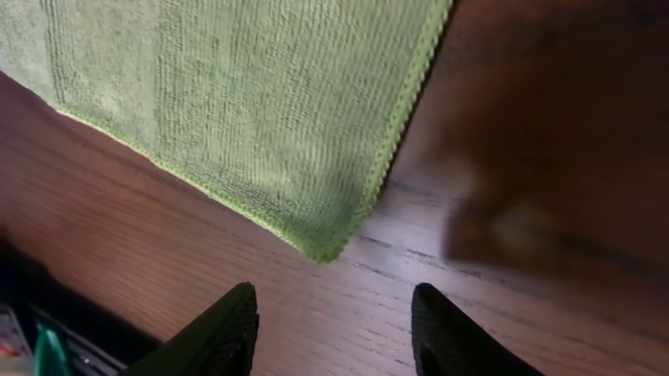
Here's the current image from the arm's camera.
Tell me how far it is between the cloth seen at (240,94) and the surface at (66,130). (in mm)
123
Tell me the distance from the viewpoint to the cloth seen at (240,94). (in mm)
117
Distance of the surface at (547,207) from the lens? (in mm)
86
Quick sanity check: the surface at (482,348) more than 38 mm out from the camera? Yes or no?
Yes
I'm trying to tell which is farther from the camera, the surface at (543,157) or the surface at (238,69).
surface at (238,69)
Depth-wise, the surface at (466,109) or the surface at (66,130): which comes first?
surface at (466,109)
How far away does the surface at (456,46) sit from the point where this was shot? (in mm)
82
